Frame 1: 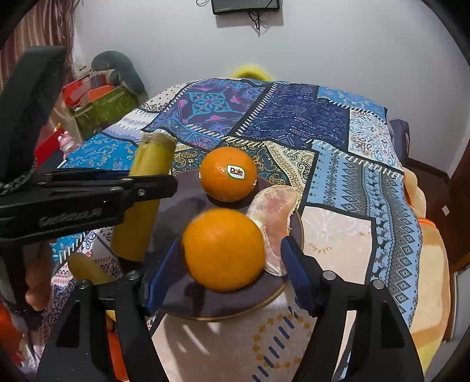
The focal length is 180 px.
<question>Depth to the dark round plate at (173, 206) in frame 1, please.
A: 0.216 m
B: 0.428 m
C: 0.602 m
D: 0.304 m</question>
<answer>A</answer>
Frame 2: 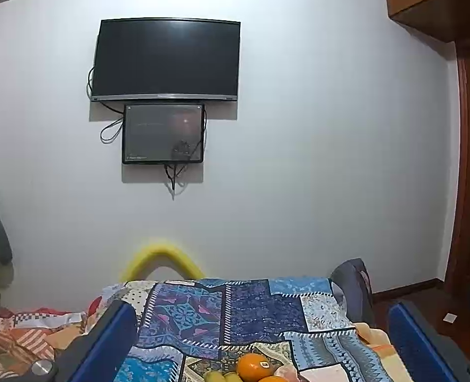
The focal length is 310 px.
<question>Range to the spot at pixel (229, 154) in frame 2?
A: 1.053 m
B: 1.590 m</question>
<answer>B</answer>
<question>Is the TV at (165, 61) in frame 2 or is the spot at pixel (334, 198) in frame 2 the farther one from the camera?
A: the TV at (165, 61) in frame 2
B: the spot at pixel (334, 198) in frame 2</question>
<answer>B</answer>
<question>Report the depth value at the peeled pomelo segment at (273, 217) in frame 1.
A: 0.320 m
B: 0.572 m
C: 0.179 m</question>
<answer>C</answer>
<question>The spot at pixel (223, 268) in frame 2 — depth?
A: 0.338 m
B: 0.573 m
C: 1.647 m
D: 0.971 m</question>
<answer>C</answer>
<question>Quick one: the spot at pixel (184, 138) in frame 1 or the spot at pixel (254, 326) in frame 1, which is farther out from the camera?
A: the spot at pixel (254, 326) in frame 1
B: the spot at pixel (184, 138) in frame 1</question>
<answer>B</answer>
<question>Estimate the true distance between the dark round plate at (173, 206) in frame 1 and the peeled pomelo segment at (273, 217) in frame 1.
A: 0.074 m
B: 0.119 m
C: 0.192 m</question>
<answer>B</answer>
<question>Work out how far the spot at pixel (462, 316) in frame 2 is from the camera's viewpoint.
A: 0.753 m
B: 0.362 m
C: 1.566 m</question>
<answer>C</answer>
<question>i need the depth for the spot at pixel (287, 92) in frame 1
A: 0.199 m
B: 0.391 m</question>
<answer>B</answer>
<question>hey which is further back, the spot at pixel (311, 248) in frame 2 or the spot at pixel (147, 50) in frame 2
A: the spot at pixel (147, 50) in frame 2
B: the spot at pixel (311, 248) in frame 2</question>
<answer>B</answer>
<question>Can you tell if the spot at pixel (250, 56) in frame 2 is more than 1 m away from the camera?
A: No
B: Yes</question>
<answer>B</answer>
